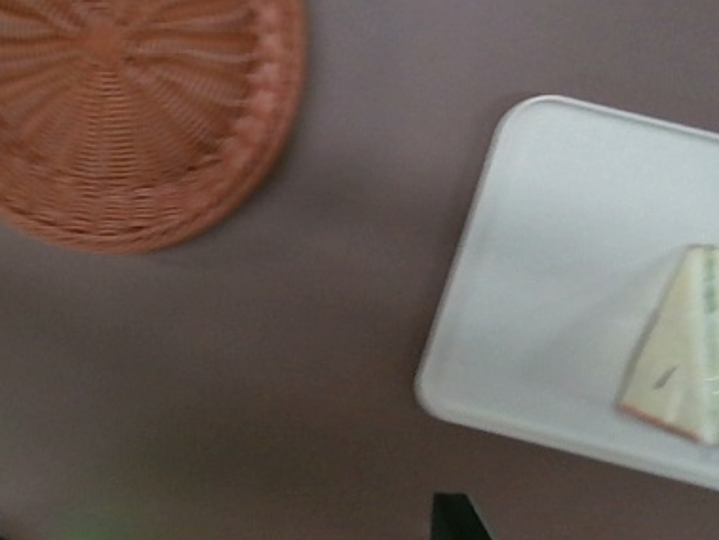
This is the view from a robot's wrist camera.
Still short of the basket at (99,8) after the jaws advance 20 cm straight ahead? yes
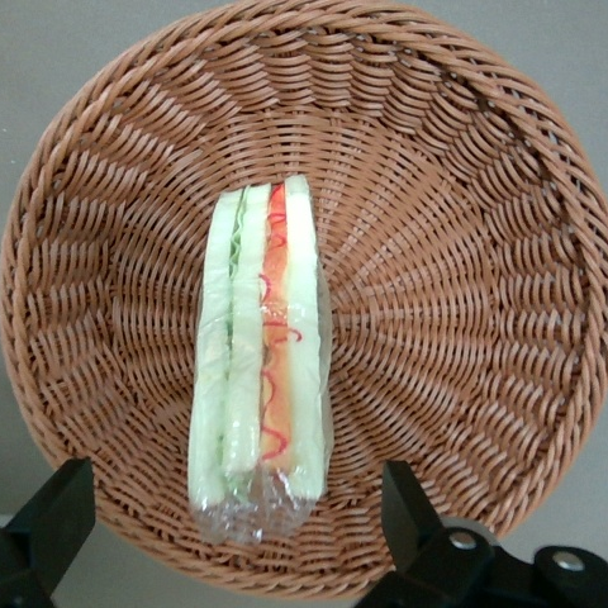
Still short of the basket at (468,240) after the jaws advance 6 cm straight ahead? yes
